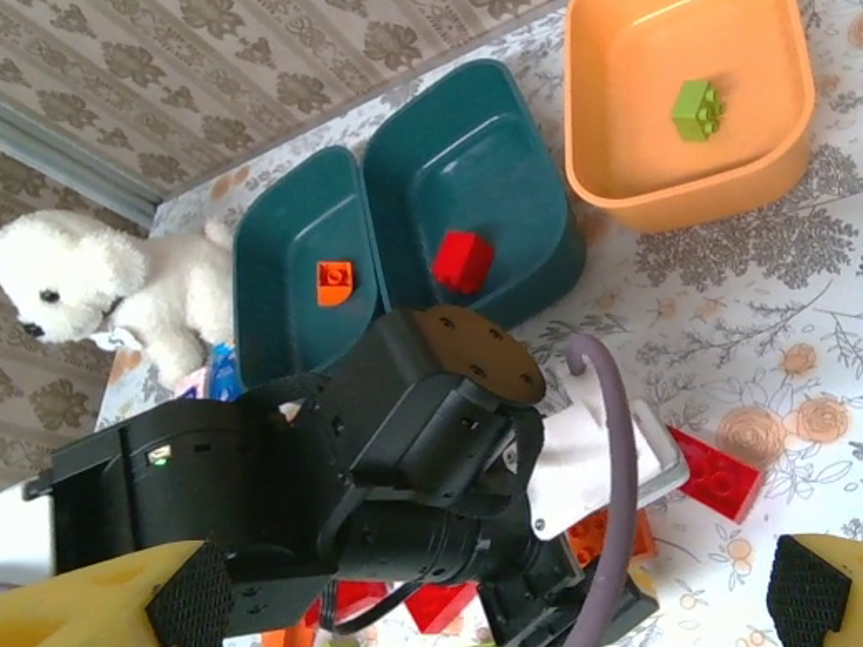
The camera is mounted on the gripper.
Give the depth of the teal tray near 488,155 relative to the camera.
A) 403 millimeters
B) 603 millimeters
B)
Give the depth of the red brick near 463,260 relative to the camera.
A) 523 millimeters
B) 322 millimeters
A)
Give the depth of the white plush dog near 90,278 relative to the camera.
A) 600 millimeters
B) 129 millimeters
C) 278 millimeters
A)
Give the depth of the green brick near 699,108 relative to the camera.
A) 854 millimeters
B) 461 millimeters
B)
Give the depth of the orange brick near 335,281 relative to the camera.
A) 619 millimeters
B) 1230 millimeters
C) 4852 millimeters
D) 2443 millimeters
A)
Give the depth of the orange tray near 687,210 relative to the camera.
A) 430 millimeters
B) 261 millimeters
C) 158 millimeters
A)
